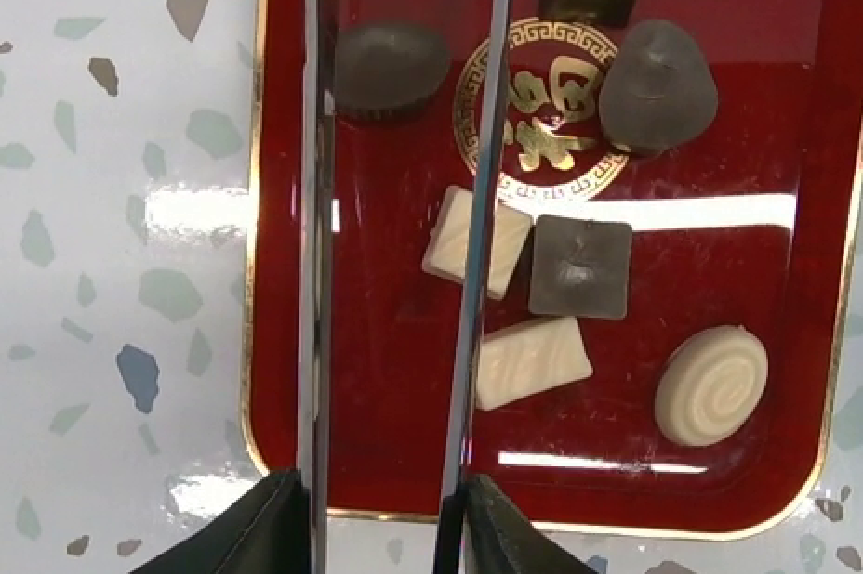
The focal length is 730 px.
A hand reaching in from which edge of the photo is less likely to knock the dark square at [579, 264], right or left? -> left
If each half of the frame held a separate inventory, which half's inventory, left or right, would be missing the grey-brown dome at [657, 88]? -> left
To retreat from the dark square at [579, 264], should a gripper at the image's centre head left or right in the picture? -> left
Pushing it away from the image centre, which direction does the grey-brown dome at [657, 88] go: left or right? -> right
